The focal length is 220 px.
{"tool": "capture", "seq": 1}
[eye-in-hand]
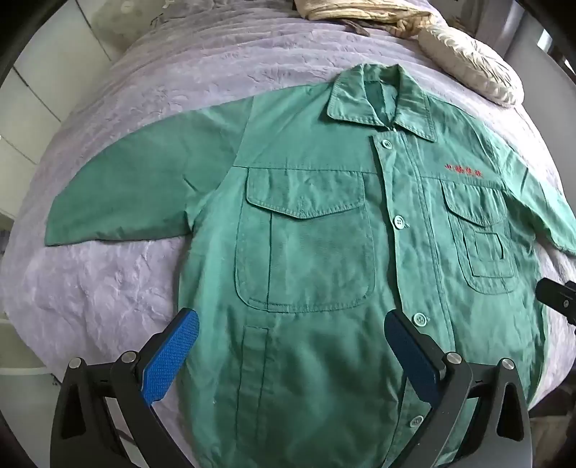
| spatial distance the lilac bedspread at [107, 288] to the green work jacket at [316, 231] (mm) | 285 |
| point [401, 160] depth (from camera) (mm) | 251 |
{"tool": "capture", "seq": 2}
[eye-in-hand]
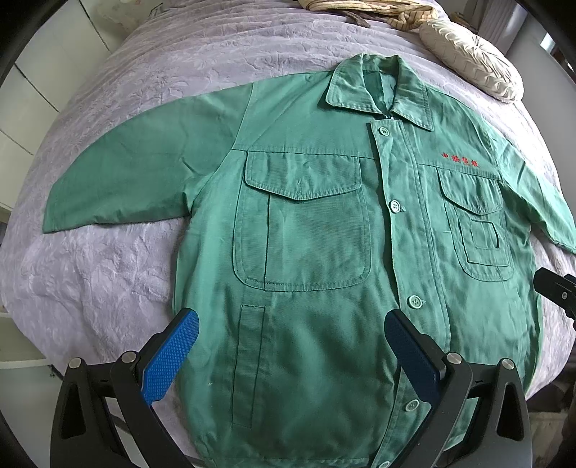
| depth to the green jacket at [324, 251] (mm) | 223 |
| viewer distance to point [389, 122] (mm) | 264 |
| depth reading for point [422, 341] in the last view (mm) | 75 |
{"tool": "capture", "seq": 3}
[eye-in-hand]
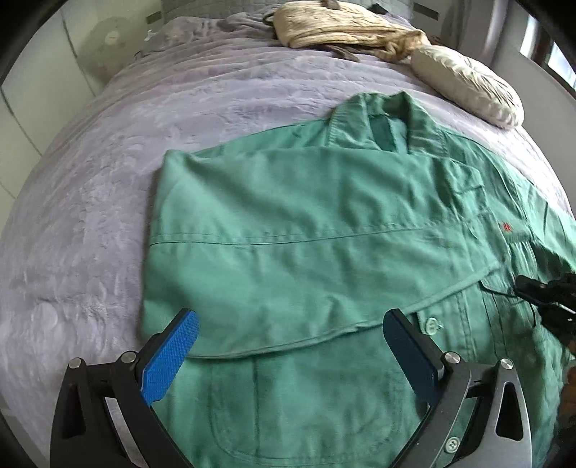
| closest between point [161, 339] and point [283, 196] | point [161, 339] |
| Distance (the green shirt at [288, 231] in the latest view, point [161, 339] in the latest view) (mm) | 143 |
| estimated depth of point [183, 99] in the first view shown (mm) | 311 |
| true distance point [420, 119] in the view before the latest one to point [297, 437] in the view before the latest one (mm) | 445 |
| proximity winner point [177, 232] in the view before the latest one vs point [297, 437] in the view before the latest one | point [297, 437] in the view before the latest one |
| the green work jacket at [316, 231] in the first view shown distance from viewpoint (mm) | 235 |
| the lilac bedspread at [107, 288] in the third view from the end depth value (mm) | 222 |
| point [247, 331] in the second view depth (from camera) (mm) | 199 |
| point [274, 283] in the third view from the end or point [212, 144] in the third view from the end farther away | point [212, 144] in the third view from the end |
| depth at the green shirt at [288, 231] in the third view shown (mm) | 199 |
